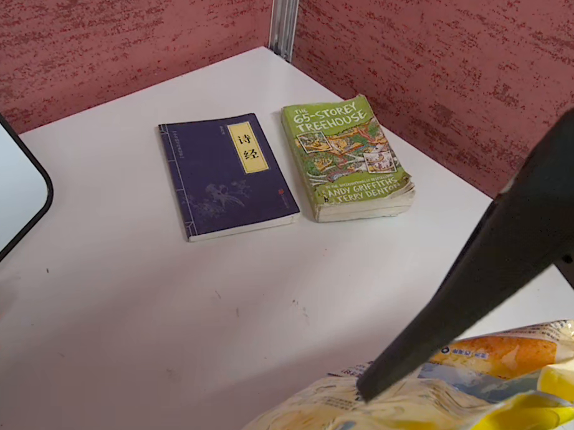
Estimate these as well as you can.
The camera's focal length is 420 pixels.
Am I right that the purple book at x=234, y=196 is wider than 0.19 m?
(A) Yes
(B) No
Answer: B
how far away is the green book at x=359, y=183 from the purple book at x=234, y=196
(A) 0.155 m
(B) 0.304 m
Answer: A
